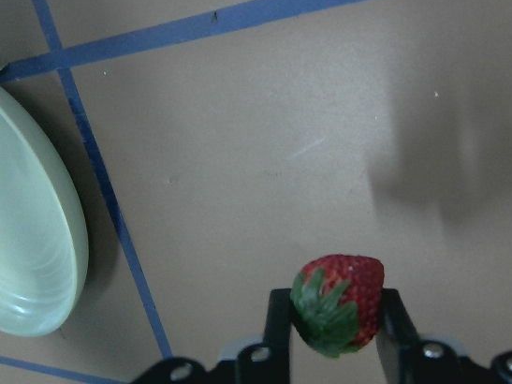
Before grasping the plate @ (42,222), what lateral and vertical alignment move is needed? [centimeters] A rough figure will do. Just the number. Positive means right and up. -> (-18, 1)
What's the along-axis gap between the gripper tips and the plate? [centimeters] A rough figure will do. Just the number. -> 11
So how far away from us is the strawberry in this picture? [centimeters] A rough figure will do. Just the number. -> 14
